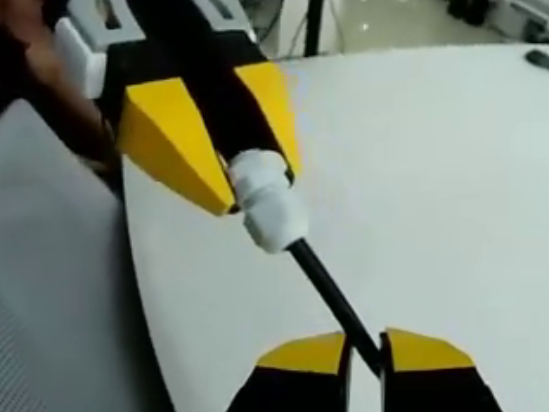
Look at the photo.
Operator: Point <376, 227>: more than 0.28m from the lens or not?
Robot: Yes
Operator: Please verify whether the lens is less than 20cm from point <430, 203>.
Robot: No
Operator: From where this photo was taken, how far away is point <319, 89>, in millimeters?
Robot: Depth: 552mm.
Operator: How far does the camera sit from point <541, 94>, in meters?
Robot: The camera is 0.595m from point <541, 94>.
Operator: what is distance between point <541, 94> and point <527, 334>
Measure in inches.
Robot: 22.7in
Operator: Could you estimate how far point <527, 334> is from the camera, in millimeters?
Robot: About 281mm.
